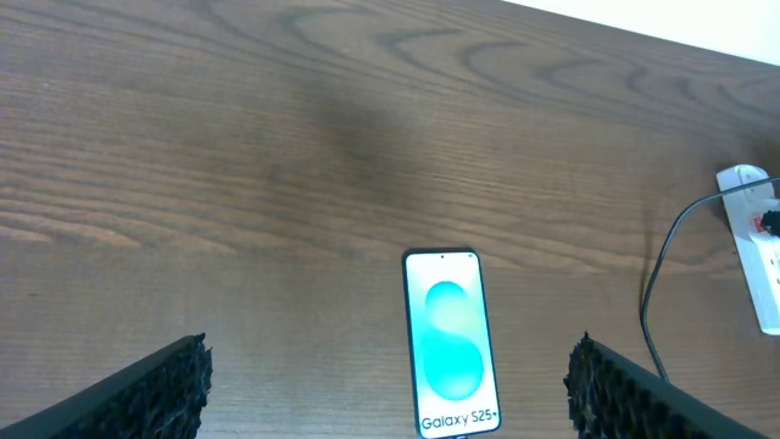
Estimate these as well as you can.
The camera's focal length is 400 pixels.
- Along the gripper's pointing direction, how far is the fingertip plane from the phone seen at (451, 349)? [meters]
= 0.192
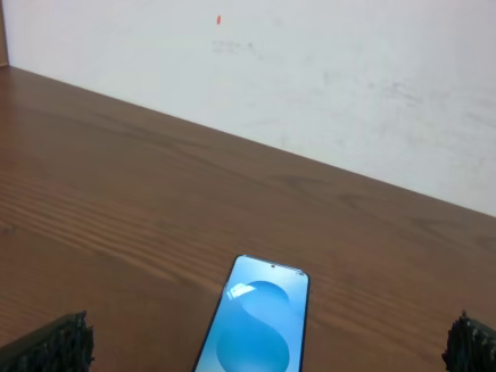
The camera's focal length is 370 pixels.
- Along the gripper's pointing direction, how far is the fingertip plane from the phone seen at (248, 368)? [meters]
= 0.114
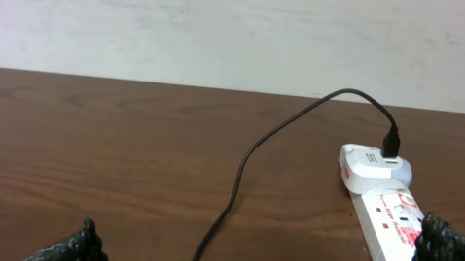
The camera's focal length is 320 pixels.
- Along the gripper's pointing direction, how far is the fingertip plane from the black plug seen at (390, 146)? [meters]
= 0.239
